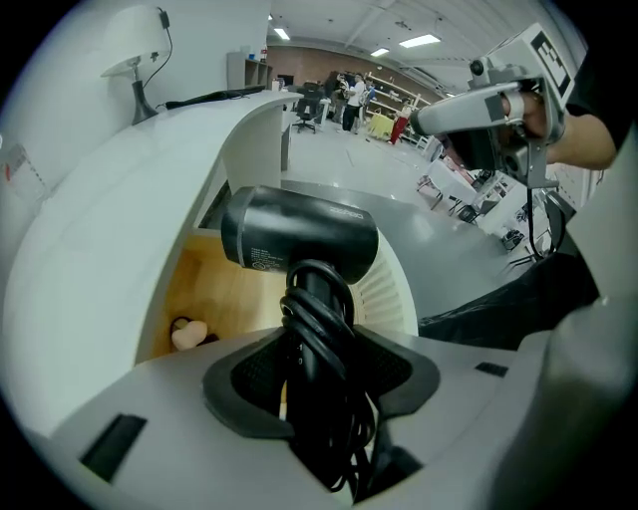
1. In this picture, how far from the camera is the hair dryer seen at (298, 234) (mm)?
98 mm.
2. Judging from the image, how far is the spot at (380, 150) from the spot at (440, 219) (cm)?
242.9 cm.
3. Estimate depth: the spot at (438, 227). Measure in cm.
155.4 cm.
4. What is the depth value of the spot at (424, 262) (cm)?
121.6 cm.
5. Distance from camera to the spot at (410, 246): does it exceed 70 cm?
Yes.
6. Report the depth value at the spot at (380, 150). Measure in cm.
300.5 cm.
